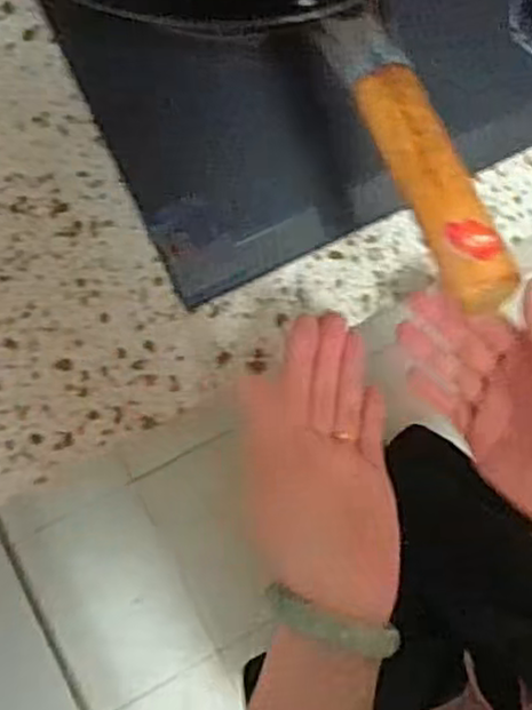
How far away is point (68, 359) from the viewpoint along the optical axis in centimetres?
54.1

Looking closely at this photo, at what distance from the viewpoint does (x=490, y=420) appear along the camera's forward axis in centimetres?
44.3

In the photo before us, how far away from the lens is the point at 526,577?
601 millimetres

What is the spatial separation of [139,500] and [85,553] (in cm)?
11.9

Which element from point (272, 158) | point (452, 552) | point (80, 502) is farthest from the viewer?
point (80, 502)

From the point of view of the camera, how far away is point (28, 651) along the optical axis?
3.683 ft

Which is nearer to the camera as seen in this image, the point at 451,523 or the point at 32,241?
the point at 32,241

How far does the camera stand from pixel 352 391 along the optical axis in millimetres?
463

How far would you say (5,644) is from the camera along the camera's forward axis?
1.094 m

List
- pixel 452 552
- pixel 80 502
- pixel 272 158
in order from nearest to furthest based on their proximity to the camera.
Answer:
pixel 272 158 → pixel 452 552 → pixel 80 502

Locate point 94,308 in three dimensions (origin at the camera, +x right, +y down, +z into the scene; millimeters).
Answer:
(-110, -34, 542)

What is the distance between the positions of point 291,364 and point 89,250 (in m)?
0.180

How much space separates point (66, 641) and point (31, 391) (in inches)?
35.03

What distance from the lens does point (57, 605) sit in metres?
1.321

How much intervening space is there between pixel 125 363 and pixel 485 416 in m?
0.238

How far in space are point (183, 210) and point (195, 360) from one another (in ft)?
0.327

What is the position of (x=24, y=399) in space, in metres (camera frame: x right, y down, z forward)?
(-0.152, 0.026, 0.542)

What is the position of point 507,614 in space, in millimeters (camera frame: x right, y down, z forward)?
(183, 193, 595)

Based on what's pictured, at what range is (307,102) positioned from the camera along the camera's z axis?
0.512m

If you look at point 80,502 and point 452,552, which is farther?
point 80,502

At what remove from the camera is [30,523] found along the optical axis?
4.295 ft

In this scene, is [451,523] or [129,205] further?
[451,523]

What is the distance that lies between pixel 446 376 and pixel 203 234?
0.187 meters
